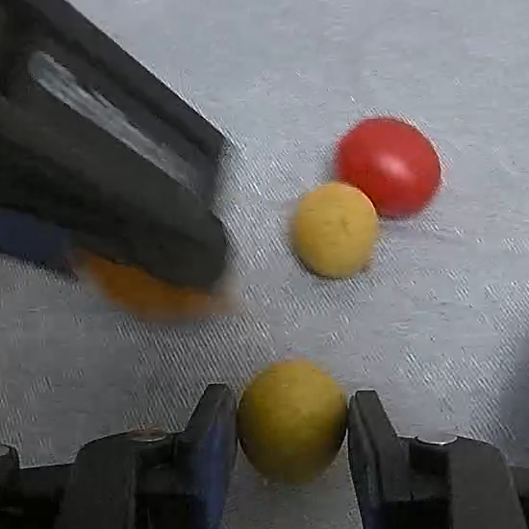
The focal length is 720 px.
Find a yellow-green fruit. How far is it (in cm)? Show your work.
Position in the image: (291, 415)
Edges: (259, 473), (321, 370)
Apparent size = sqrt((321 - 259)^2 + (473 - 370)^2) = 120 px
Actual size: about 2.4 cm
Depth = focal length * actual size / apparent size = 720 * 2.4 / 120 = 14.4 cm
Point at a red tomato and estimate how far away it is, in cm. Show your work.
Position in the image: (388, 159)
Edges: (350, 130), (431, 199)
Apparent size = sqrt((431 - 350)^2 + (199 - 130)^2) = 106 px
Actual size: about 3.4 cm
Depth = focal length * actual size / apparent size = 720 * 3.4 / 106 = 23.1 cm
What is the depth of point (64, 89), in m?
0.09
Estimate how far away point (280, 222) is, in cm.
23.7
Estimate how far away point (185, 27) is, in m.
0.30
